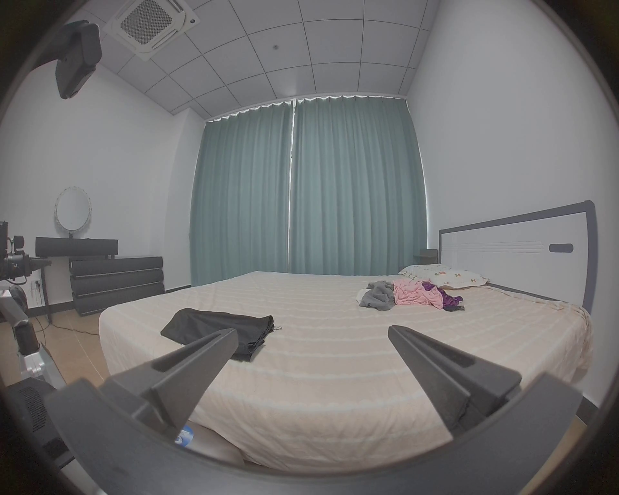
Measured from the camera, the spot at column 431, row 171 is 5.0 feet away.
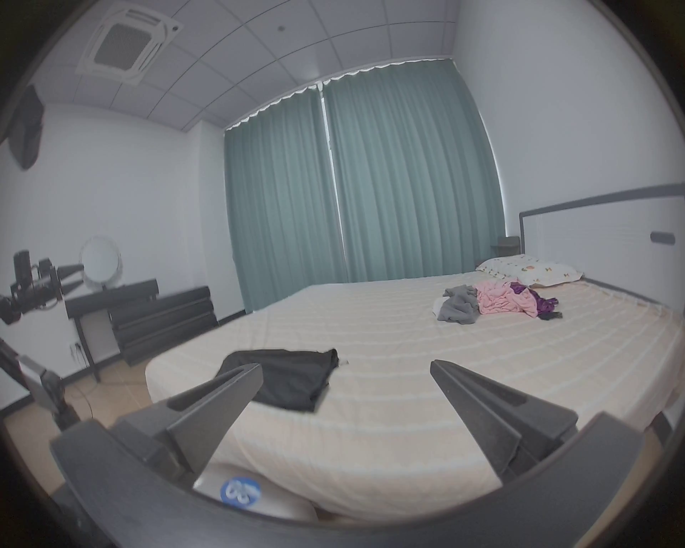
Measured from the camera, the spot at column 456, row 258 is 5.4 feet away.
